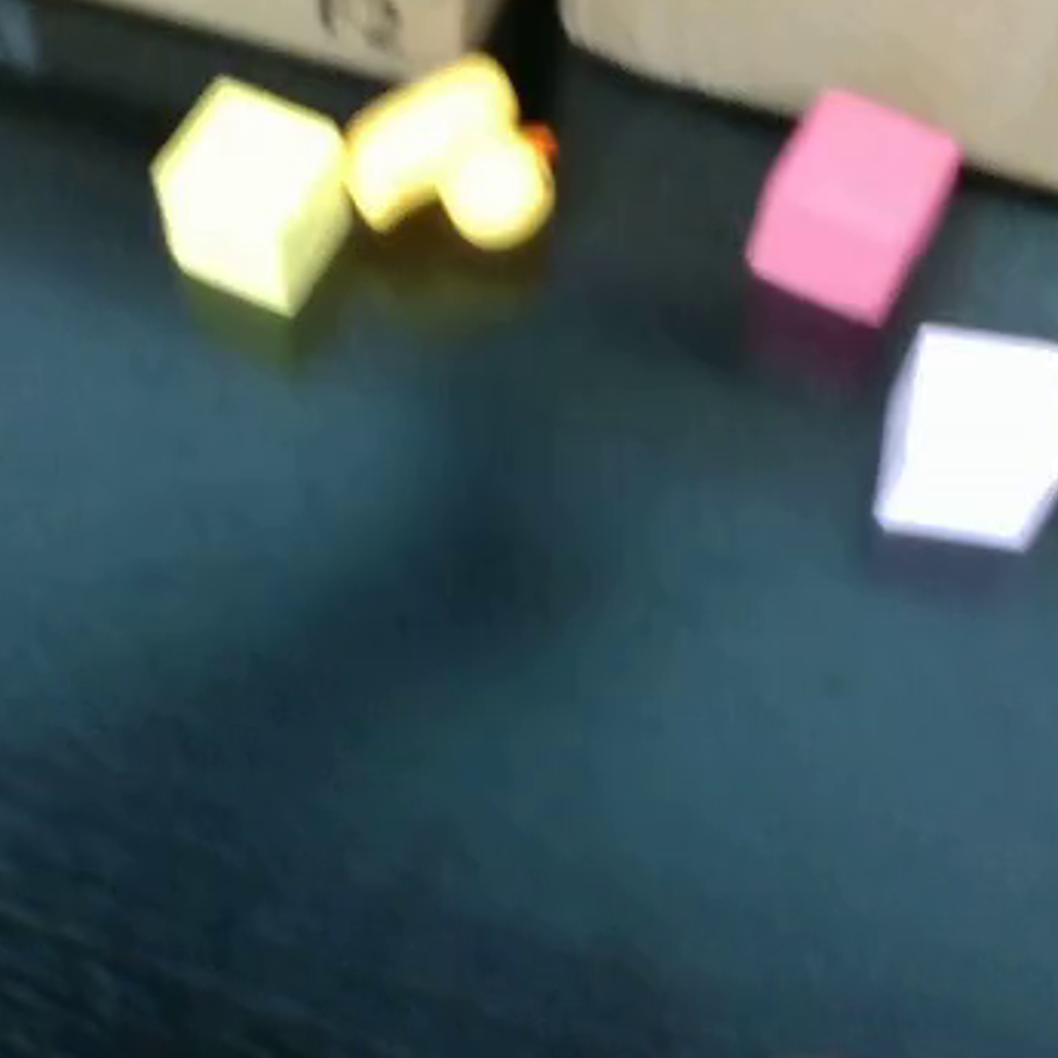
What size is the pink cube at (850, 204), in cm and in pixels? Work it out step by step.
Real size ~ 5.3 cm
Edge pixels: (809, 298), (893, 110)
Size in pixels = sqrt((893 - 809)**2 + (298 - 110)**2) = 206 px
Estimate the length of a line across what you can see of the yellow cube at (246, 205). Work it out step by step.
Real size ~ 5.2 cm
Edge pixels: (209, 280), (297, 104)
Size in pixels = sqrt((297 - 209)**2 + (280 - 104)**2) = 197 px
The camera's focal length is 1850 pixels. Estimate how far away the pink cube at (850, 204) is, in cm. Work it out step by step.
Distance from the camera = focal length * real size / size in pixels = 1850 * 5.3 / 206 = 47.6 cm
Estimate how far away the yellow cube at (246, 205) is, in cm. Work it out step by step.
Distance from the camera = focal length * real size / size in pixels = 1850 * 5.2 / 197 = 48.8 cm
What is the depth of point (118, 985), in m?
0.427
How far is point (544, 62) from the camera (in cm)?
54.5
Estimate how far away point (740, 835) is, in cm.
44.7
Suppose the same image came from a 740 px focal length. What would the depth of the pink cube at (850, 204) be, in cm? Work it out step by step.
Distance from the camera = focal length * real size / size in pixels = 740 * 5.3 / 206 = 19.0 cm
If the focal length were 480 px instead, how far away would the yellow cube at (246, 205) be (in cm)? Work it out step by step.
Distance from the camera = focal length * real size / size in pixels = 480 * 5.2 / 197 = 12.7 cm
